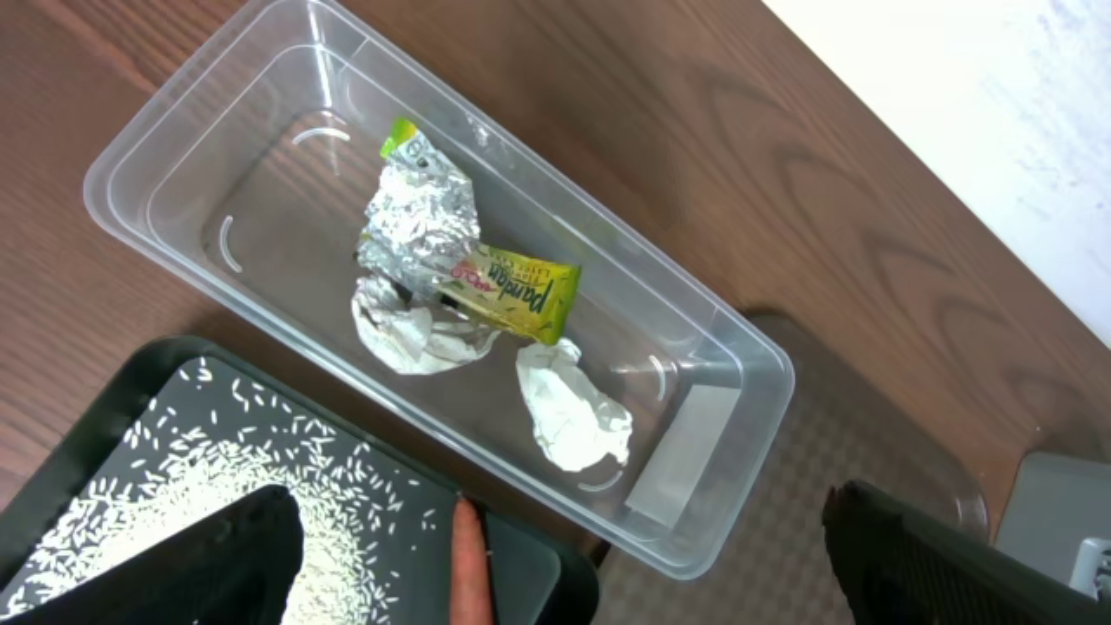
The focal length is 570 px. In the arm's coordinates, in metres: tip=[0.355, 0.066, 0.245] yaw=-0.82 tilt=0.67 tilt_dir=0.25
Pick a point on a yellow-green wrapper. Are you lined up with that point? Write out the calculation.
Yellow-green wrapper: pixel (511, 287)
Where the gripper would land if lowered vertically: (401, 418)
Offset right in the image ≈ 0.053 m
Offset up in the image ≈ 0.076 m
Image right, in the arm's axes = (cos(yaw), sin(yaw)) = (cos(-0.82), sin(-0.82)) = (0.682, -0.731)
Image up, in the arm's axes = (-sin(yaw), cos(yaw)) = (0.731, 0.682)
Move = offset right · image right + offset up · image up = 0.053 · (0.682, -0.731) + 0.076 · (0.731, 0.682) = (0.092, 0.013) m
Goal = tip + move = (0.355, 0.066) + (0.092, 0.013) = (0.447, 0.079) m
Distance to move = √(0.092² + 0.013²) = 0.093 m
Lined up (within 0.02 m)? 0.093 ≥ 0.02, so no
